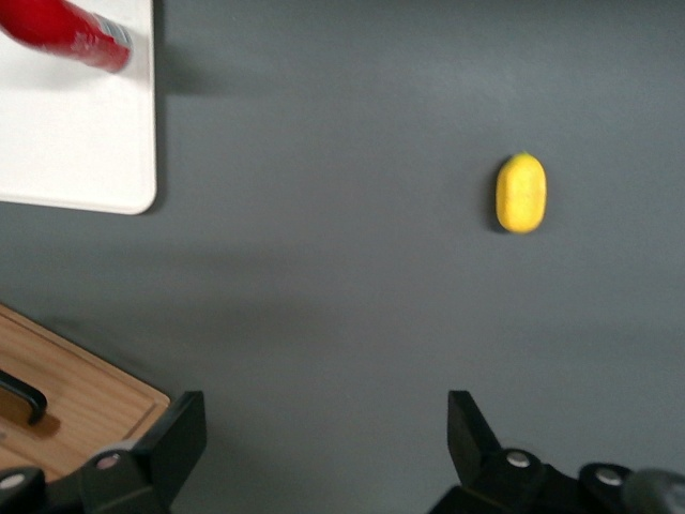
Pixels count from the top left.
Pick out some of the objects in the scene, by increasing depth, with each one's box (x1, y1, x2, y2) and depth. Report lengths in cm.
1. red bottle: [0, 0, 132, 72]; 35.5 cm
2. yellow oval object: [496, 153, 547, 233]; 43.5 cm
3. white tray: [0, 0, 156, 214]; 46.9 cm
4. wooden board: [0, 305, 169, 480]; 47.9 cm

